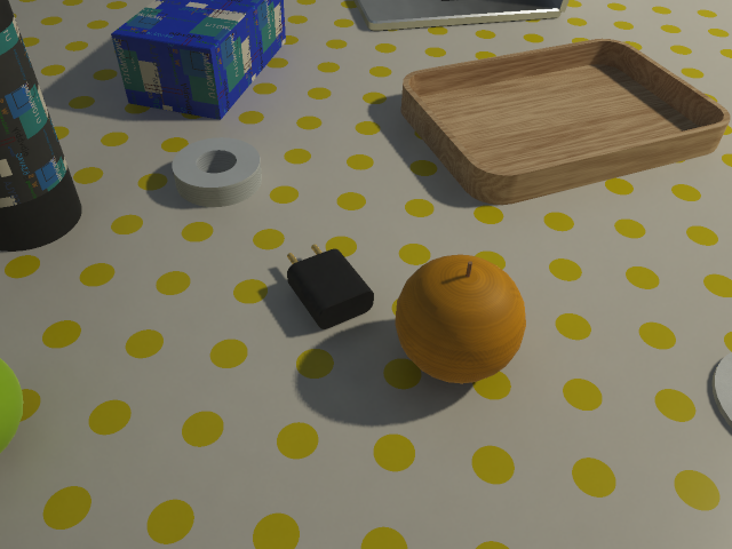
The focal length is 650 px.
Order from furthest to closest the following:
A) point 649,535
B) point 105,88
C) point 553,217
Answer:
point 105,88, point 553,217, point 649,535

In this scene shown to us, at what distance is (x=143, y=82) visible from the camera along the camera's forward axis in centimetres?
59.4

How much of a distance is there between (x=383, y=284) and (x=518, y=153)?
0.200 meters

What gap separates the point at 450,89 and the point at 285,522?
1.491 feet

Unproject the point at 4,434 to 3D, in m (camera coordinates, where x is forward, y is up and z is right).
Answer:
(0.331, -0.081, -0.184)

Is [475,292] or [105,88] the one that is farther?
[105,88]

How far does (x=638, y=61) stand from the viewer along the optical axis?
0.658 metres

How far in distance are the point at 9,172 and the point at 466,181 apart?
331mm

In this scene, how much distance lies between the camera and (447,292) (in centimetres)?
35.5

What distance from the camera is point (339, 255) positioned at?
0.443 meters

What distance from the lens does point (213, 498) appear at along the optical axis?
0.340 metres

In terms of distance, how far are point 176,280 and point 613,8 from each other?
2.149 feet

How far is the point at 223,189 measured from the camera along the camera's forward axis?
1.639 feet

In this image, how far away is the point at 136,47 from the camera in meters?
0.570

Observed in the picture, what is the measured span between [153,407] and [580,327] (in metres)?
0.274

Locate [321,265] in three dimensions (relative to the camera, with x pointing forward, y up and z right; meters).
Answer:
(0.435, 0.006, -0.029)

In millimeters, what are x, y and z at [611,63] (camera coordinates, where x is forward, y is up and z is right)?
(688, 223, 259)

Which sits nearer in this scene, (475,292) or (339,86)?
(475,292)

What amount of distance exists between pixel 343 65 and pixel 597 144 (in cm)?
27.1

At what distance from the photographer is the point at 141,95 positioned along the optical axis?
0.605 metres

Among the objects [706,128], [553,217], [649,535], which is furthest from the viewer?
[706,128]

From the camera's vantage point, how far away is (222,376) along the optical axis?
395mm
